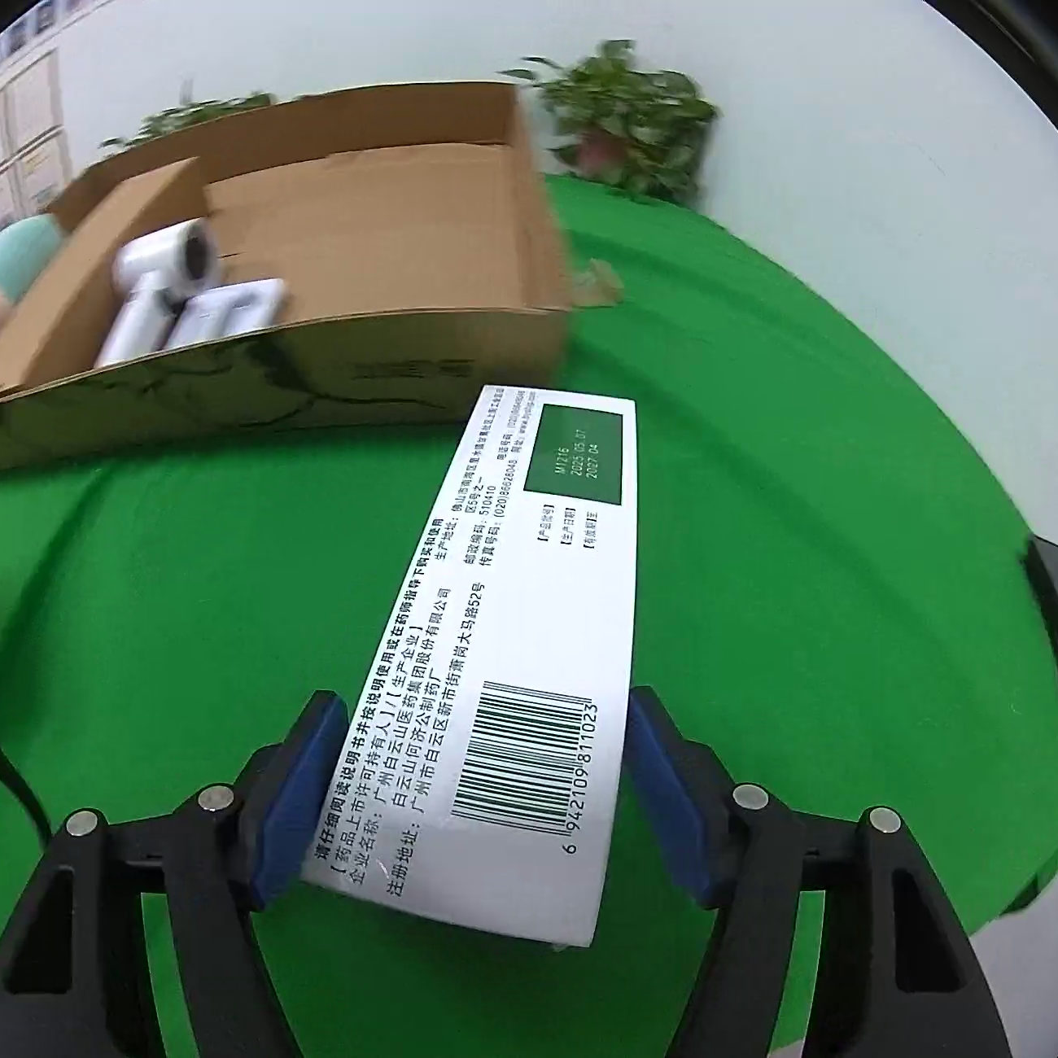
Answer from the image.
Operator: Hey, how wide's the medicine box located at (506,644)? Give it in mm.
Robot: About 57 millimeters across.
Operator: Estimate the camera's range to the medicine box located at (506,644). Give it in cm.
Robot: Roughly 11.2 centimeters.
